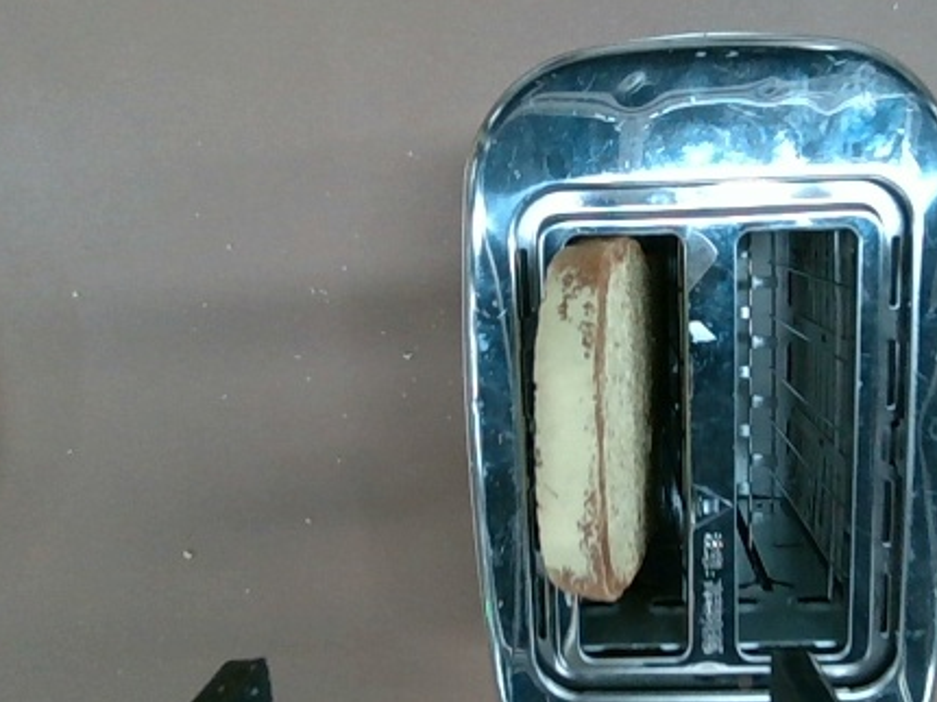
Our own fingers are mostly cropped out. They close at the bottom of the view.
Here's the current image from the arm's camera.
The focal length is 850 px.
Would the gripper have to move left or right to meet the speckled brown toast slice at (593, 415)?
Right
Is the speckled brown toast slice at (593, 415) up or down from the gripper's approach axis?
Up
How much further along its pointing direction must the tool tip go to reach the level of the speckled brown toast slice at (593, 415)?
6.1cm
